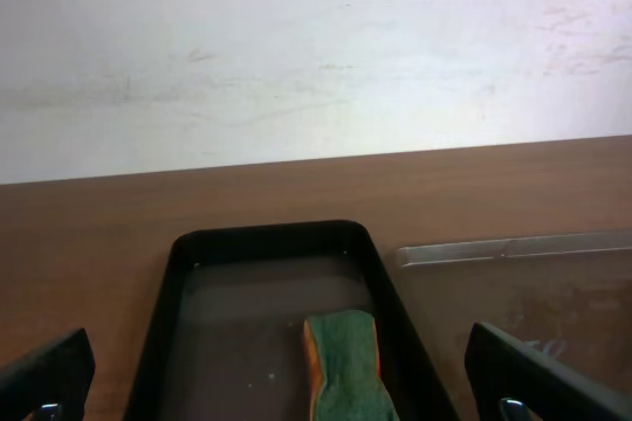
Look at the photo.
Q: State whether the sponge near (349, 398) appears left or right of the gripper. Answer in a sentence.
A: Relative to the end effector, the sponge falls on the right.
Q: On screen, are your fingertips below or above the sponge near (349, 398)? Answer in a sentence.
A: The fingertips appear above the sponge near (349, 398) in the image.
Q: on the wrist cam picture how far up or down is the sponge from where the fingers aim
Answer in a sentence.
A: The up/down offset of the sponge from the tool axis, in the tool frame, is 133 mm down.
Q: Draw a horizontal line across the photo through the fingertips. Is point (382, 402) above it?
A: No.
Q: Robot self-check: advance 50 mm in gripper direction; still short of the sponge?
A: Yes.
